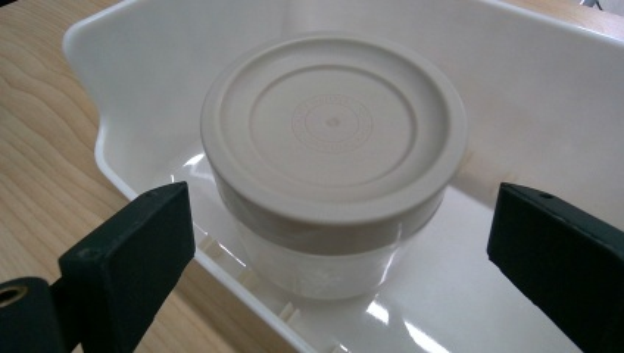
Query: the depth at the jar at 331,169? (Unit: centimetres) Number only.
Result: 8.8
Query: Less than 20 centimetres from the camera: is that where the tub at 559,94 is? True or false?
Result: True.
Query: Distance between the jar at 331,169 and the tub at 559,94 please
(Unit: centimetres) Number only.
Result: 11.3
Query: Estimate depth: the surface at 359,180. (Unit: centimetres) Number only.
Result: 8.6
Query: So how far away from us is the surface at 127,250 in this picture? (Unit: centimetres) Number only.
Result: 6.2
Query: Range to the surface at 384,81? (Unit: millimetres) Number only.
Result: 107
